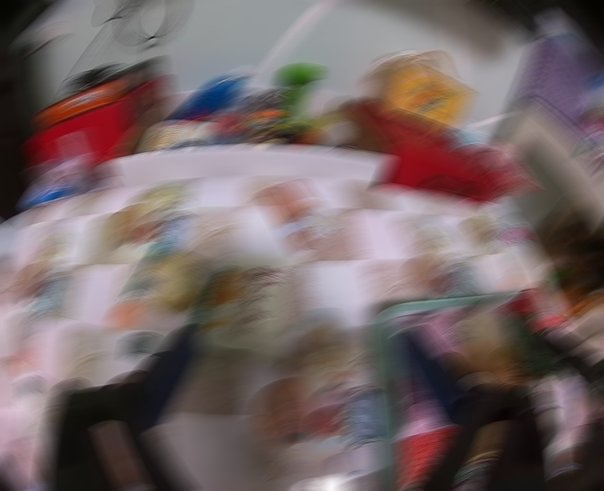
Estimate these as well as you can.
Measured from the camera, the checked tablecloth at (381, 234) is 26cm away.
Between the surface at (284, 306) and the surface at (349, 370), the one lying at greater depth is the surface at (284, 306).
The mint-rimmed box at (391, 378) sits 15cm from the camera.
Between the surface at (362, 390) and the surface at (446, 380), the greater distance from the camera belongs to the surface at (362, 390).
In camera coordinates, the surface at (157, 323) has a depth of 17cm.
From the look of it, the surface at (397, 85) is 39cm from the camera.
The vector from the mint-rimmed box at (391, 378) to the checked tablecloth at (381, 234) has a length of 16cm.
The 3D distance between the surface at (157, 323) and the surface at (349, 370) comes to 17cm.
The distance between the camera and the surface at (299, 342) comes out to 18cm.
